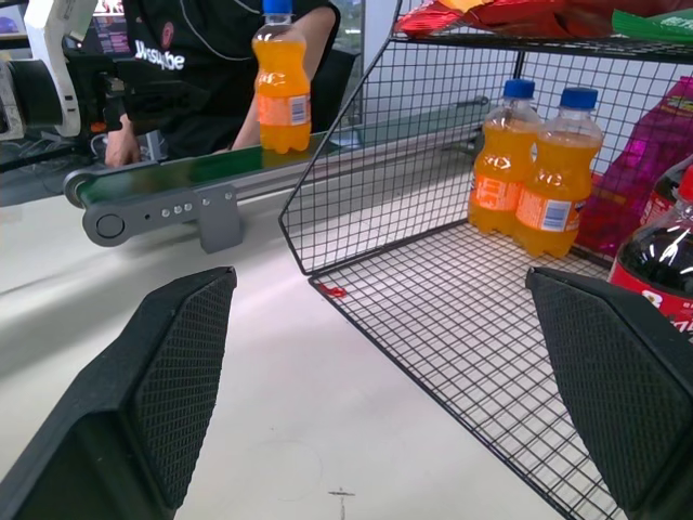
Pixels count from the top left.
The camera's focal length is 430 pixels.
### Edge to edge, how wide is the bottle at [557, 192]? Report lengths in centimetres.
5.0 cm

### What's the depth of the blue cap at [578, 98] in this frame? Report lengths in centimetres.
36.3 cm

### What's your best estimate of how long the bottle at [557, 192] is? Report lengths in centimetres.
15.5 cm

### how far away is the bottle at [557, 192] from the camera in this shot
Report lengths in centimetres.
38.9 cm

